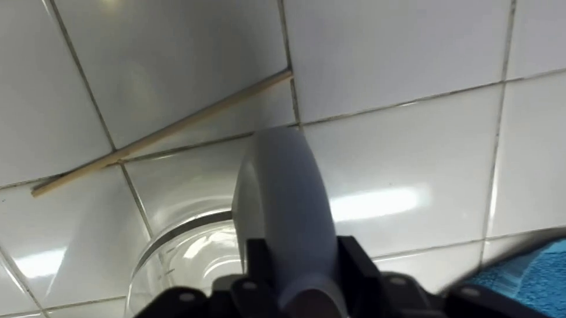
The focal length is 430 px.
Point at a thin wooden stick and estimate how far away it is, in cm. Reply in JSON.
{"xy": [251, 91], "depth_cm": 23.5}
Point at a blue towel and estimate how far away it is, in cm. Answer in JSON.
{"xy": [544, 278], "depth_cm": 30.0}
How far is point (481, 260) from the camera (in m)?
0.30
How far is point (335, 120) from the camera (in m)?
0.24
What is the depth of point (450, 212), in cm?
27.9
